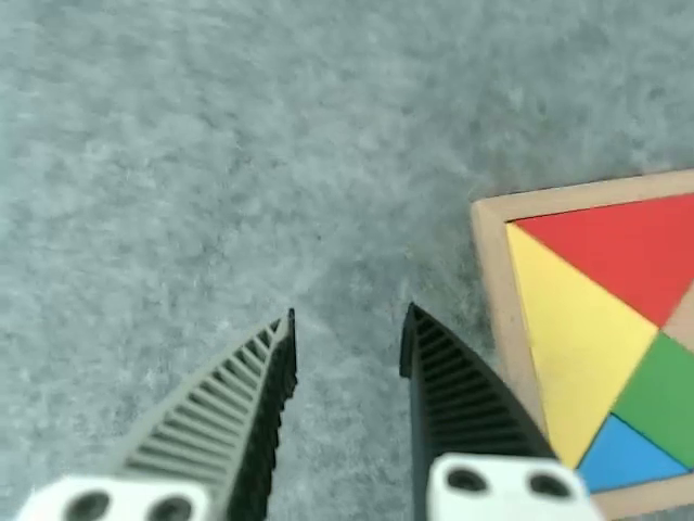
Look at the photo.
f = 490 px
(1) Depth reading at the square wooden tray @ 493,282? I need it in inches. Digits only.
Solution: 7.3
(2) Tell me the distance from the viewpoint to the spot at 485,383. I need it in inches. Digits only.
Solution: 3.9
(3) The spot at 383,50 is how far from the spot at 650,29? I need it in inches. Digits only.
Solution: 4.6
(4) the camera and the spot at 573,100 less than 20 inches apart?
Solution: yes
